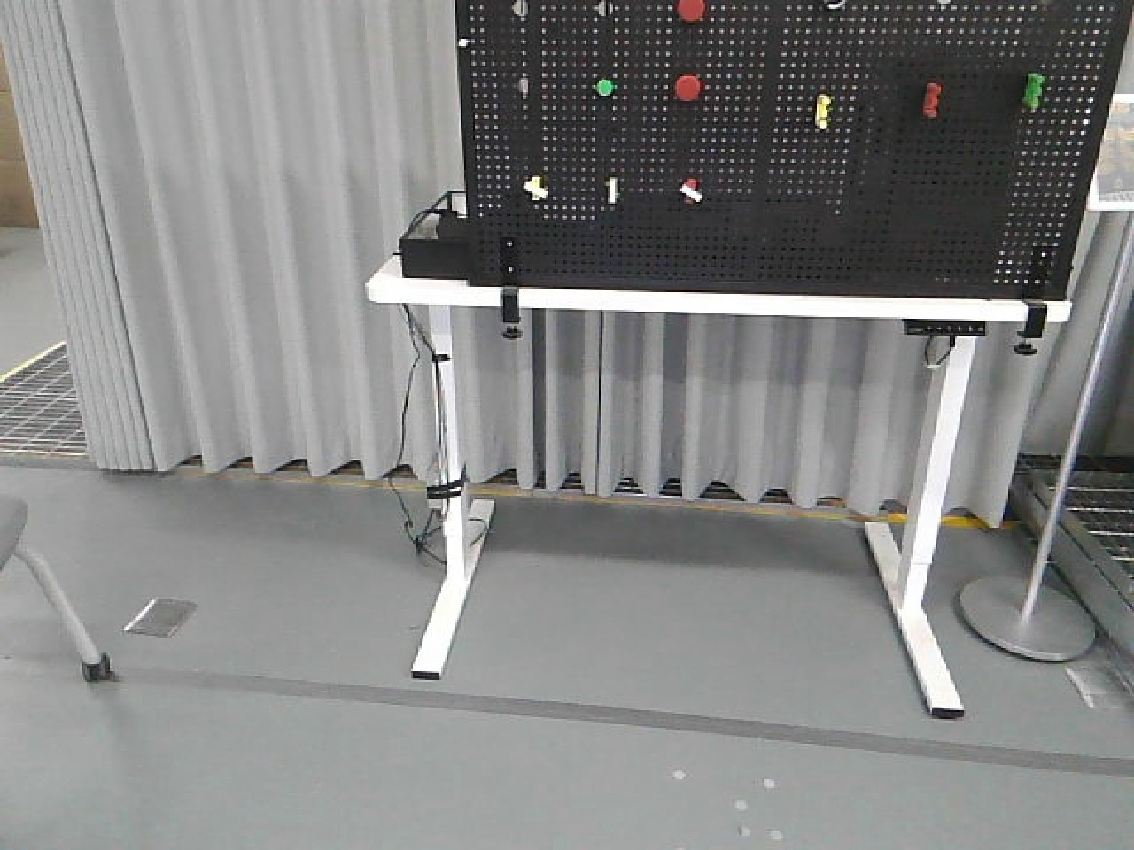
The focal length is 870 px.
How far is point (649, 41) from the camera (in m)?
1.316
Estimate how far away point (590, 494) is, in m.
2.462
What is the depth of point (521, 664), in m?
1.873
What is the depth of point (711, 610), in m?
2.037
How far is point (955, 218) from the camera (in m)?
1.394
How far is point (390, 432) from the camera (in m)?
2.463
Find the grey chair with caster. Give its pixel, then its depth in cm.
(96, 664), 180.9 cm
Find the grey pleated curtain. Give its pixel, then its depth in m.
(234, 177), 2.251 m
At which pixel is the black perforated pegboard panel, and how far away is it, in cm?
(784, 146), 138.4 cm
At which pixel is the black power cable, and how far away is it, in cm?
(419, 346), 228.4 cm
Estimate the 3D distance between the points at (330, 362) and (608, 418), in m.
0.795
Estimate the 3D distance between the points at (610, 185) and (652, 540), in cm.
113.1
